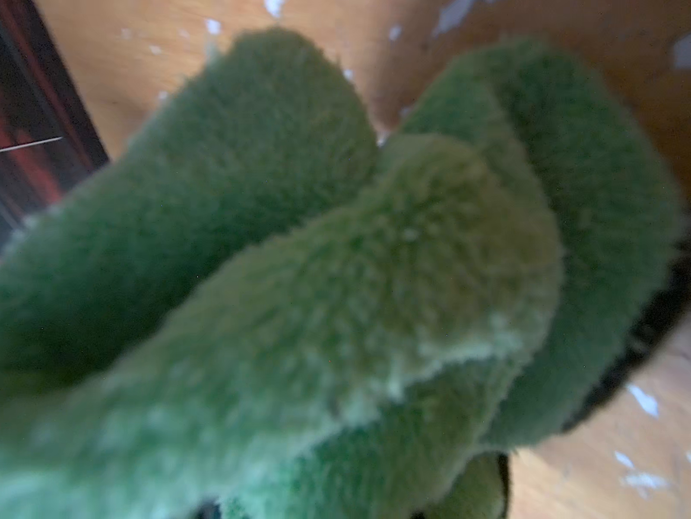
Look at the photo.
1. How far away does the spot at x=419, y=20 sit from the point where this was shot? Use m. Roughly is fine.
0.08 m
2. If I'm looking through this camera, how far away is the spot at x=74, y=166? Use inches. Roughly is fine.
19 in
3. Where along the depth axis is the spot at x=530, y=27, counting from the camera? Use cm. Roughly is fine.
7 cm
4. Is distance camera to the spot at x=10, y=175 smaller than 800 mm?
yep
